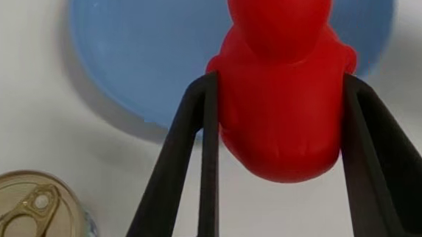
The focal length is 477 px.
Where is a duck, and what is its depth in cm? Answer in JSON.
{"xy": [280, 61], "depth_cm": 10.9}
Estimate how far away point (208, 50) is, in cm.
30.1
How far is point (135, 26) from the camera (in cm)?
30.8
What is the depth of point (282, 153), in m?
0.108
